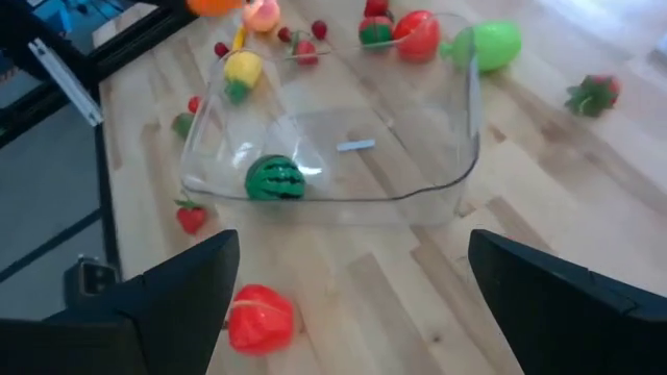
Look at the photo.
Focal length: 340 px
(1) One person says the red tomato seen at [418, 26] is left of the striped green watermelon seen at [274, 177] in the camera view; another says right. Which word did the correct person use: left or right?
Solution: right
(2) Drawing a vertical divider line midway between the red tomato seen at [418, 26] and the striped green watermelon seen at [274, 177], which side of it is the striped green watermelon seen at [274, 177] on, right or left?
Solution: left
